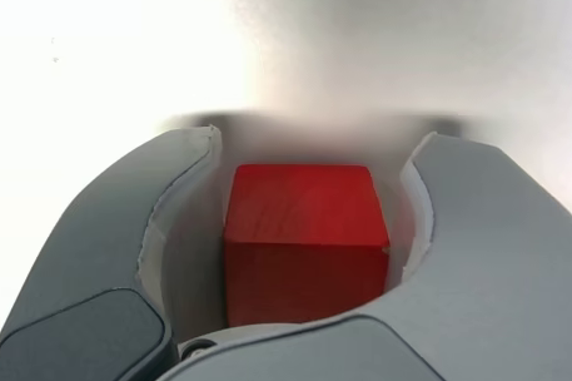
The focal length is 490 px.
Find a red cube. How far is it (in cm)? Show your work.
Location: (306, 238)
Opposite edges: (225, 246), (386, 238)
Apparent span = sqrt((386 - 225)**2 + (246 - 238)**2) = 161 px
Physical span ~ 3.9 cm
Distance = focal length * physical span / apparent span = 490 * 3.9 / 161 = 11.9 cm
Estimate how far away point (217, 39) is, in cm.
13.8
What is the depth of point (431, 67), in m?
0.133
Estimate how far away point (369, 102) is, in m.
0.141
